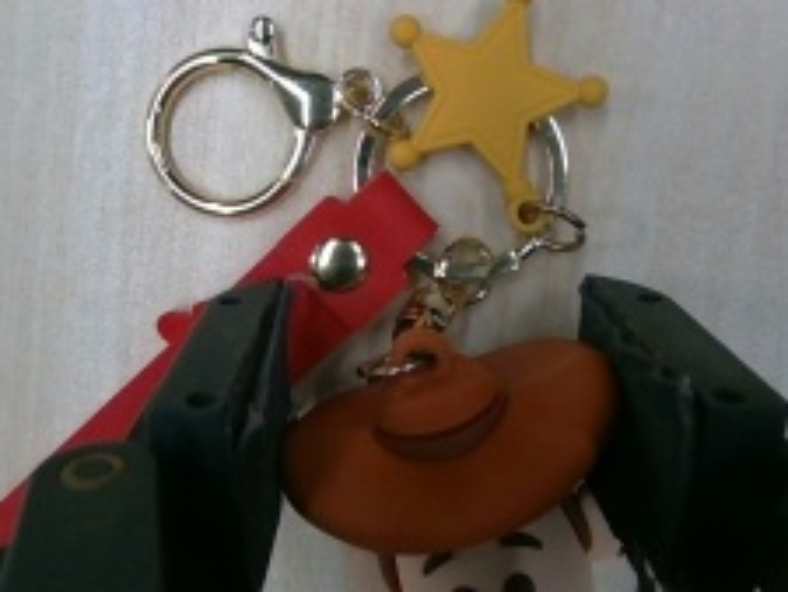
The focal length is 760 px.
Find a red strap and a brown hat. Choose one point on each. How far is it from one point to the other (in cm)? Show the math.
Red strap: at (383, 222), depth ≈ 10.5 cm
Brown hat: at (432, 457), depth ≈ 7.5 cm
Difference in the image plane ≈ 2.6 cm
Depth difference = 10.5 - 7.5 = 3.0 cm
Straight-line distance = √(difference in the image plane² + depth difference²) = √(2.6² + 3.0²) = 4.0 cm
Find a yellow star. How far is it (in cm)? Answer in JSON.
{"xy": [495, 92], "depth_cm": 10.3}
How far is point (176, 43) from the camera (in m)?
0.108
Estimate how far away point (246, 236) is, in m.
0.110
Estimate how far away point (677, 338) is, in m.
0.077
